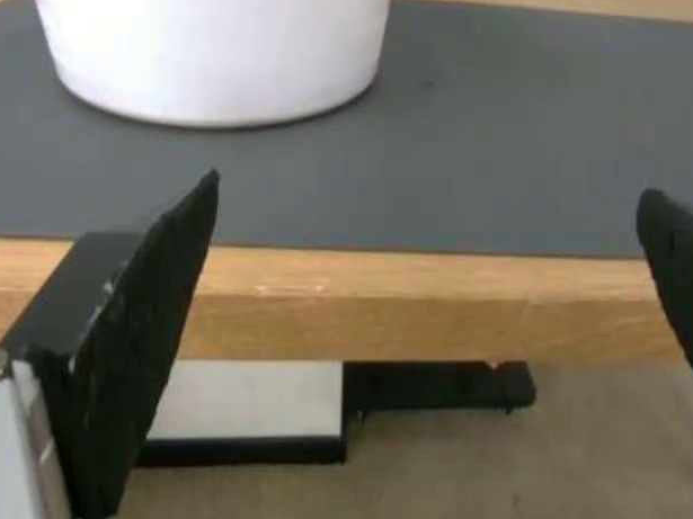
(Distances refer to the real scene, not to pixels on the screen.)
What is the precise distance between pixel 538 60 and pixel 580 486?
895 millimetres

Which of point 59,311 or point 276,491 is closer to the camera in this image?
point 59,311

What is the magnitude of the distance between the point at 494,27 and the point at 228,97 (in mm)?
306

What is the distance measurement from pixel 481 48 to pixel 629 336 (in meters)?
0.26

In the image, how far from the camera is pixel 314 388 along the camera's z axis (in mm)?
1089

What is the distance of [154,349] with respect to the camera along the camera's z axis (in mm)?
106

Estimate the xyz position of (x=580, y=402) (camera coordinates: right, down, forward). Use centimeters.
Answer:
(55.2, 25.1, 127.1)

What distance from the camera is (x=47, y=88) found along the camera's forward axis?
12.42 inches

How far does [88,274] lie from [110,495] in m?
0.03

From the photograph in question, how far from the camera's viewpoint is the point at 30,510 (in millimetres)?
66

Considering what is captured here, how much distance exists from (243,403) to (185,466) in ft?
0.49

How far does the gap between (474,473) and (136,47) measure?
1021mm

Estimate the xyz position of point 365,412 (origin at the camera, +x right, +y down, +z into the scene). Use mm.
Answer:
(44, 246, 1204)

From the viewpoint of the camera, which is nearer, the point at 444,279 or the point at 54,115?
the point at 444,279

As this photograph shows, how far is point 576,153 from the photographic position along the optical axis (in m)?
0.29

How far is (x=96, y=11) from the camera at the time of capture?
25.6cm

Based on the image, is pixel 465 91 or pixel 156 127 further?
pixel 465 91

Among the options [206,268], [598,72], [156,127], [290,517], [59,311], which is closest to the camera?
[59,311]

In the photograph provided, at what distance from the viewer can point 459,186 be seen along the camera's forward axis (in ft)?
0.86

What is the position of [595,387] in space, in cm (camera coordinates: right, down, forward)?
(60.6, 23.3, 130.9)

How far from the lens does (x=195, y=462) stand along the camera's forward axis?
44.20 inches

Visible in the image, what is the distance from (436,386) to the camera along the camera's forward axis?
1.22 m

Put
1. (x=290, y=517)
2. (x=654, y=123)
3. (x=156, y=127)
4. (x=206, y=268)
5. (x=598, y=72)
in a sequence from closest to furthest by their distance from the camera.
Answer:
1. (x=206, y=268)
2. (x=156, y=127)
3. (x=654, y=123)
4. (x=598, y=72)
5. (x=290, y=517)
